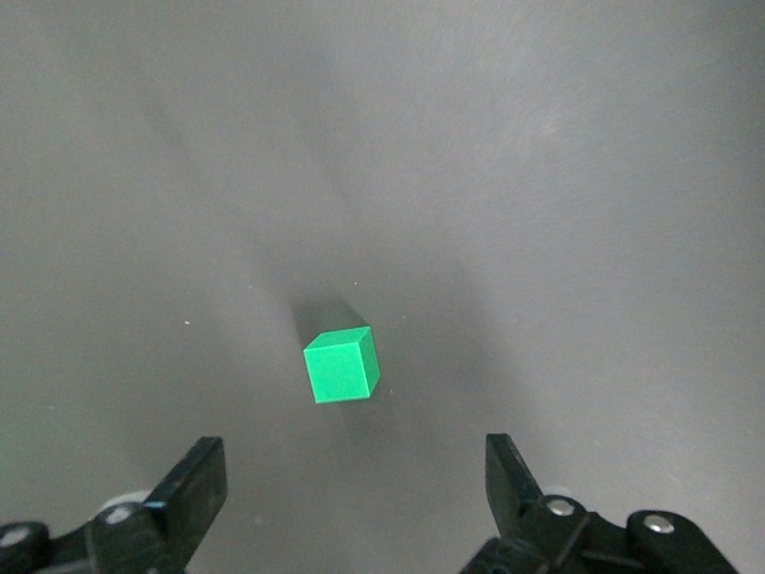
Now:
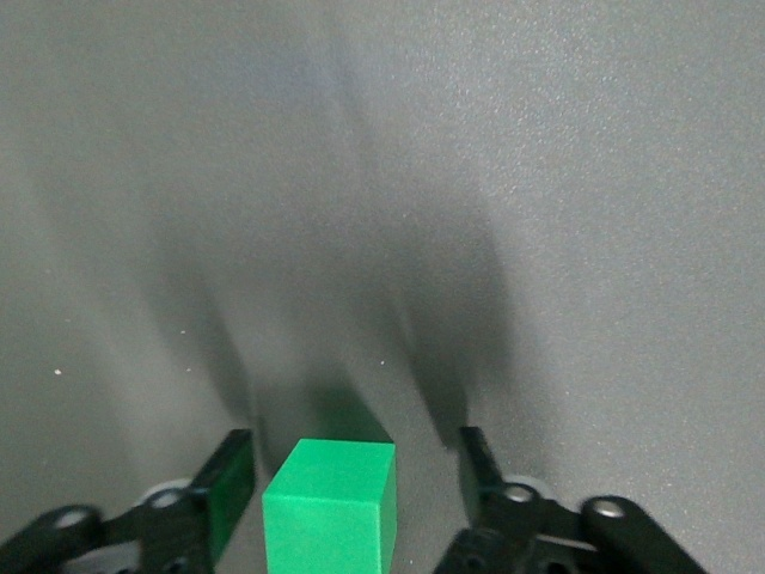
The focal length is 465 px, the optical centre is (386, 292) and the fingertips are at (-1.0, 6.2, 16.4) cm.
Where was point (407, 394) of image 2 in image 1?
[372, 299]
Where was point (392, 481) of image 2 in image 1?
[370, 339]
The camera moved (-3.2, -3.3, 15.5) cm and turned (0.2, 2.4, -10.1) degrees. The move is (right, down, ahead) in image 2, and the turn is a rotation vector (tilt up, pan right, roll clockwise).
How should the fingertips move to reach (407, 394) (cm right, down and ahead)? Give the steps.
Same point in image 1: (372, 299)
Lens distortion: small
Corrected for the turn = (372, 299) rotated by (-0.2, -2.4, 10.1) degrees = (351, 296)
Disparity in y = 296 − 394 = -98 px
Pixels from centre = 296 − 292 = 4 px
Depth = (focal length × move down − pixels from centre × move ahead) ÷ disparity = (465 × (-3.3) − 4 × 15.5) ÷ (-98) = (-1534.5 − 62) ÷ (-98) = -1596.5 ÷ (-98) = 16.3 cm
Right of the camera = (x − centre x) × depth ÷ focal length = (407 − 386) × 16.3 ÷ 465 = 0.7 cm
Down from the camera = (y − centre y) × depth ÷ focal length = (394 − 292) × 16.3 ÷ 465 = 3.6 cm
From the fingertips = (right, down, depth) − fingertips = (0.7, 3.6, 16.3) − (-1.0, 6.2, 16.4) = (1.7, -2.6, -0.1) cm
If I closed now, would that point be between the fingertips? no
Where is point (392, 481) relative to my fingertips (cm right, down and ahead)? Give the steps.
Same point in image 1: (370, 339)
Lens distortion: small
Corrected for the turn = (370, 339) rotated by (-0.2, -2.4, 10.1) degrees = (342, 335)
Disparity in y = 335 − 481 = -146 px
Pixels from centre = 335 − 292 = 43 px
Depth = (focal length × move down − pixels from centre × move ahead) ÷ disparity = (465 × (-3.3) − 43 × 15.5) ÷ (-146) = (-1534.5 − 666.5) ÷ (-146) = -2201 ÷ (-146) = 15.1 cm
Right of the camera = (x − centre x) × depth ÷ focal length = (392 − 386) × 15.1 ÷ 465 = 0.2 cm
Down from the camera = (y − centre y) × depth ÷ focal length = (481 − 292) × 15.1 ÷ 465 = 6.1 cm
From the fingertips = (right, down, depth) − fingertips = (0.2, 6.1, 15.1) − (-1.0, 6.2, 16.4) = (1.2, -0.1, -1.3) cm
If I closed now, would that point be between the fingertips? yes
